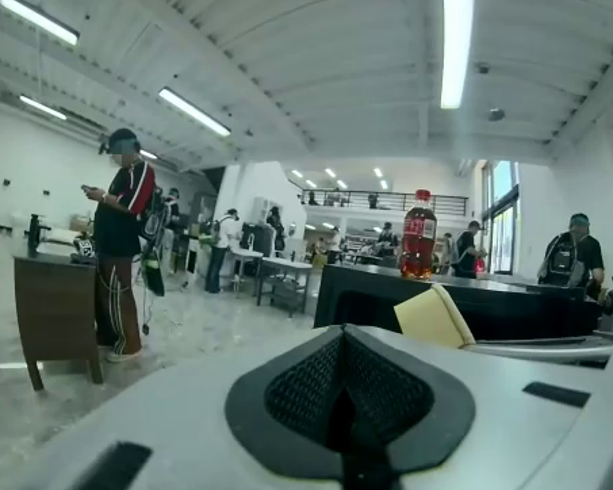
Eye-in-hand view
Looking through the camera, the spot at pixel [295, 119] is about 270.6 cm away.
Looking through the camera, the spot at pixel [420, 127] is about 197.4 cm away.
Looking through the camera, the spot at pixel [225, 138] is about 367.9 cm away.
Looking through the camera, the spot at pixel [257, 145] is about 375.3 cm away.
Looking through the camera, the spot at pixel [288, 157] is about 349.6 cm away.
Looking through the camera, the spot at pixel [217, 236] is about 348.2 cm away.
